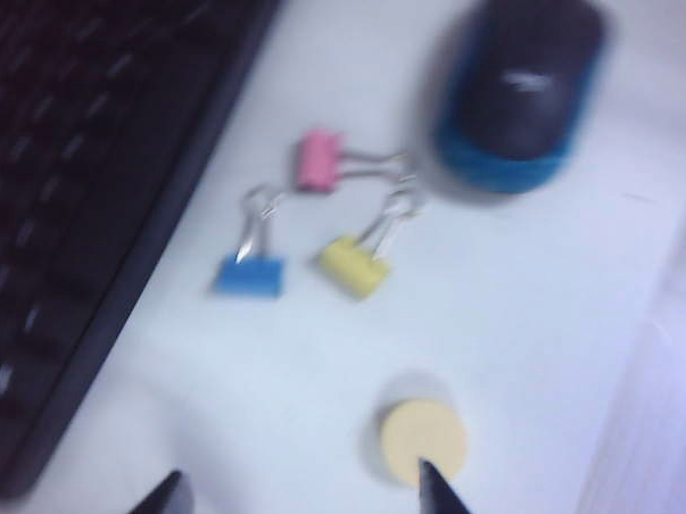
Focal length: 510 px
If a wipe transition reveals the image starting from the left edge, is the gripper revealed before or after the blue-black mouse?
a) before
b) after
a) before
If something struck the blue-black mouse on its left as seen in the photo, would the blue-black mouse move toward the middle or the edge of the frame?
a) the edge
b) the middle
a) the edge
